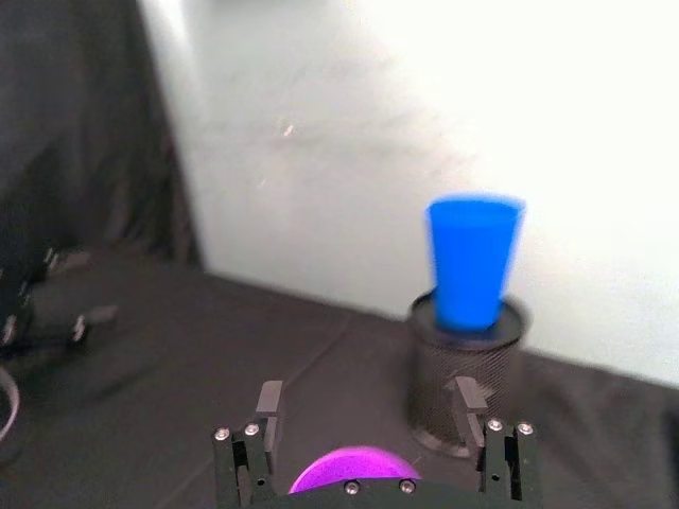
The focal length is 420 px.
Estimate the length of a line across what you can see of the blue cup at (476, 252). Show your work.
Actual span ≈ 9.7 cm
Edge pixels: (476, 196), (476, 329)
Span in the image = 329 − 196 = 133 px
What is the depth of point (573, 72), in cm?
56.6
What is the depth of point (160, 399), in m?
0.380
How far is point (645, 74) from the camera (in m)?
0.529
